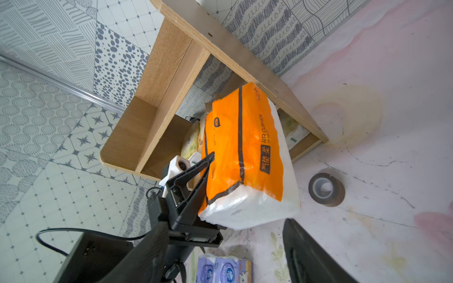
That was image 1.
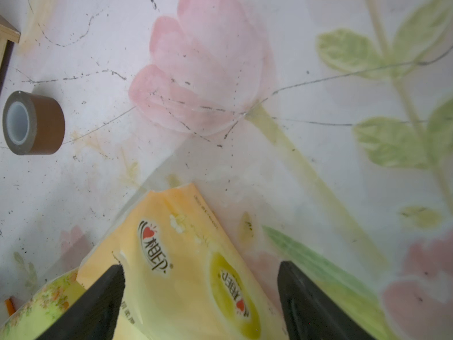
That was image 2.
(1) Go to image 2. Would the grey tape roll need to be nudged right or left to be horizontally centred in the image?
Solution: Right.
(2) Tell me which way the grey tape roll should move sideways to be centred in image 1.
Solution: Left.
